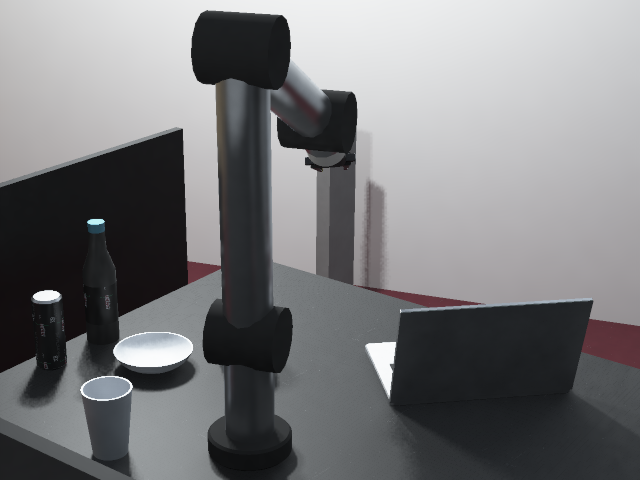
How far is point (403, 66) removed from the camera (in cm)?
413.4

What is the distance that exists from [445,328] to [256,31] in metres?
0.603

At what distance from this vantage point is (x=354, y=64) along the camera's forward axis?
13.751 feet

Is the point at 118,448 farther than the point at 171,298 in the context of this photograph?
No

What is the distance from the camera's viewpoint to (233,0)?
4.259m

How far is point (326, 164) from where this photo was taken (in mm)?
2001

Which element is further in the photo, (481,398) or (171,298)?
(171,298)

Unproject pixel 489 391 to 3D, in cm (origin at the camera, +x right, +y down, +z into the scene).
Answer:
(28.5, 25.5, 197.0)

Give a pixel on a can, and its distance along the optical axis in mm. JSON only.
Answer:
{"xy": [49, 330], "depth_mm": 2032}

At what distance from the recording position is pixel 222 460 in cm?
177.1

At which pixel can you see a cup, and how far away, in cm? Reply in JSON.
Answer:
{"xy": [108, 415], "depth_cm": 175.4}

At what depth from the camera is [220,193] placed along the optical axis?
164.9 centimetres

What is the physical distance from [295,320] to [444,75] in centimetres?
203.1

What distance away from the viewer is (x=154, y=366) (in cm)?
201.3

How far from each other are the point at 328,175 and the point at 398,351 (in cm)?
216.9

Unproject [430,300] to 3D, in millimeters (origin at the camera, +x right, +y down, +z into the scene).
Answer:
(412, 225, 4369)

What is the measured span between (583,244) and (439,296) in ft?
1.902

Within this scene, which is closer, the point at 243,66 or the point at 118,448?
the point at 243,66

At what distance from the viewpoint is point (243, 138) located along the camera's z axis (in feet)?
5.236
